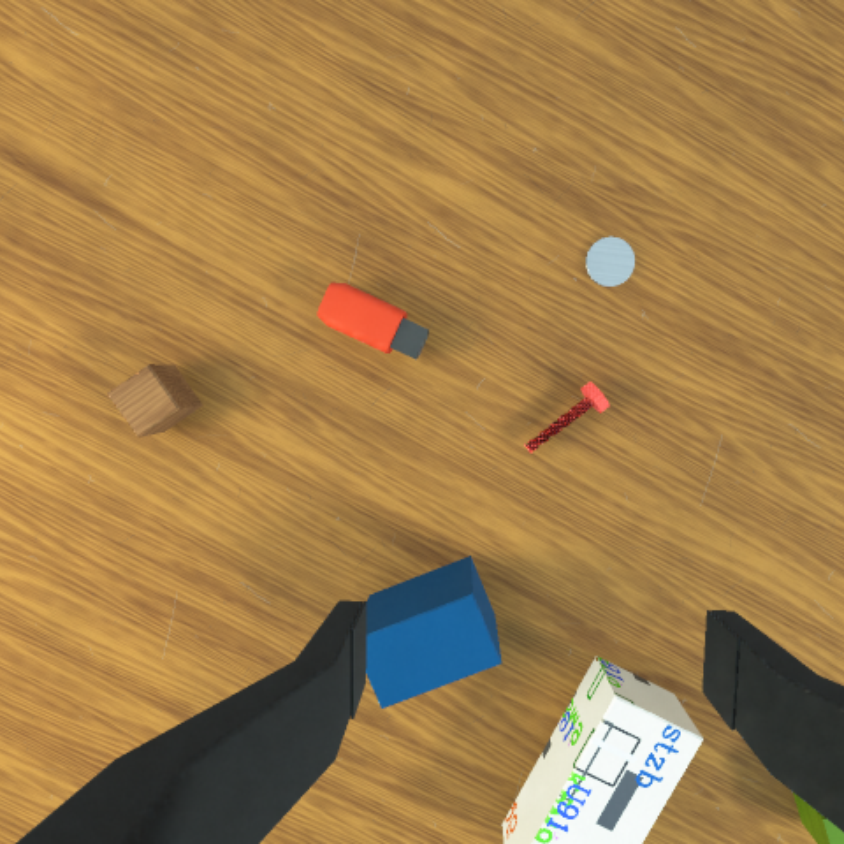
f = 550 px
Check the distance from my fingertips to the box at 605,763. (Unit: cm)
15.0 centimetres
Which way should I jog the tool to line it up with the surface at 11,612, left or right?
left
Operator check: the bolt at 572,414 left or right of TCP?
right
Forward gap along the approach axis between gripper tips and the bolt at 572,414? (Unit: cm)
12.2 centimetres
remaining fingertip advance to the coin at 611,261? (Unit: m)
0.128 metres
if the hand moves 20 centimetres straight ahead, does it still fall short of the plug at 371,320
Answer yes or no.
no
